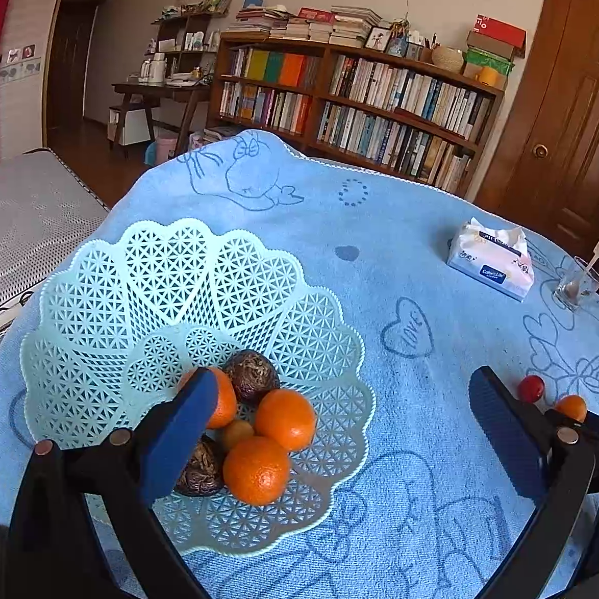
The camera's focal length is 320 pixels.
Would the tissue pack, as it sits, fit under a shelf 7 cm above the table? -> yes
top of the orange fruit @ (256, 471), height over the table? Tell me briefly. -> It reaches 4.6 cm.
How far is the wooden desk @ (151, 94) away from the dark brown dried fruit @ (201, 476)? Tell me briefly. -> Around 241.8 cm, point to point.
